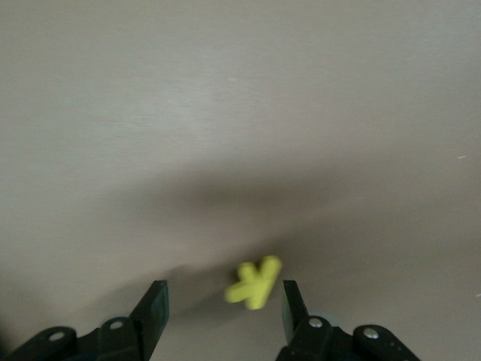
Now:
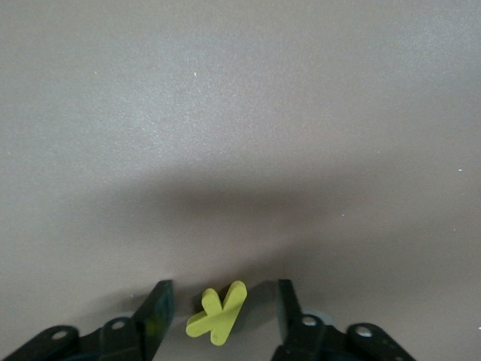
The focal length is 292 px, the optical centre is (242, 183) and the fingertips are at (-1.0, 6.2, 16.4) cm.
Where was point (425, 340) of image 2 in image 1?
[432, 306]
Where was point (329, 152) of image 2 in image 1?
[347, 143]
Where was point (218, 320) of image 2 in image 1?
[255, 288]
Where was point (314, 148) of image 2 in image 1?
[335, 140]
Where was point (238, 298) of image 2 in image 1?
[272, 269]
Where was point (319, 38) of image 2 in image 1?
[338, 45]
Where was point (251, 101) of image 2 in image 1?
[281, 101]
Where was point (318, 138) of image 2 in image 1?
[338, 132]
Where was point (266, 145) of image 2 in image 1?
[294, 139]
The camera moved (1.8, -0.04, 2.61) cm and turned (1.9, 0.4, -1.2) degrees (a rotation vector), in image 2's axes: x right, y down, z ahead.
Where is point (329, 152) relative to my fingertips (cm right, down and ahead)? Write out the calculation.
Same point in image 1: (347, 143)
Lens distortion: small
With the camera's turn undone = (347, 143) rotated by (-1.9, -0.4, 1.2) degrees = (345, 155)
Shift in x = 345 − 329 = 16 px
Pixels from centre = 345 − 242 = 103 px
Depth = (focal length × move right − pixels from centre × move ahead) / shift = (292 × 1.8 − 103 × 2.61) / 16 = (525.6 − 268.83) / 16 = 256.77 / 16 = 16.0 cm
Right of the camera = (x − centre x) × depth / focal length = (329 − 242) × 16.0 / 292 = 4.8 cm
Down from the camera = (y − centre y) × depth / focal length = (152 − 183) × 16.0 / 292 = -1.7 cm
Offset = (right, down, depth) − fingertips = (4.8, -1.7, 16.0) − (-1.0, 6.2, 16.4) = (5.8, -7.9, -0.4) cm
Would the fingertips close on that exact spot? no
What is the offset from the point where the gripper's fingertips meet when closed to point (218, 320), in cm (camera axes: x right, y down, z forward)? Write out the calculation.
Same point in image 1: (255, 288)
Lens distortion: small
With the camera's turn undone = (255, 288) rotated by (-1.9, -0.4, 1.2) degrees = (251, 299)
Shift in x = 251 − 218 = 33 px
Pixels from centre = 251 − 242 = 9 px
Depth = (focal length × move right − pixels from centre × move ahead) / shift = (292 × 1.8 − 9 × 2.61) / 33 = (525.6 − 23.49) / 33 = 502.11 / 33 = 15.2 cm
Right of the camera = (x − centre x) × depth / focal length = (218 − 242) × 15.2 / 292 = -1.2 cm
Down from the camera = (y − centre y) × depth / focal length = (320 − 183) × 15.2 / 292 = 7.1 cm
Offset = (right, down, depth) − fingertips = (-1.2, 7.1, 15.2) − (-1.0, 6.2, 16.4) = (-0.2, 0.9, -1.2) cm
Would the fingertips close on that exact spot? yes
